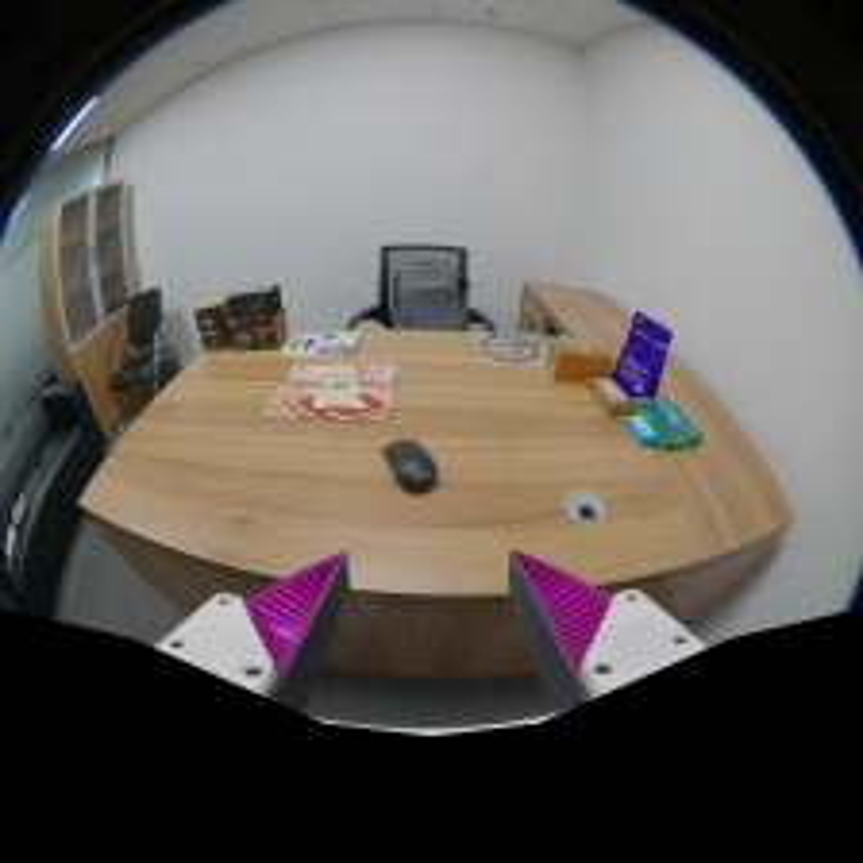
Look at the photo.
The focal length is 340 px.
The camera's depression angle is 39 degrees.
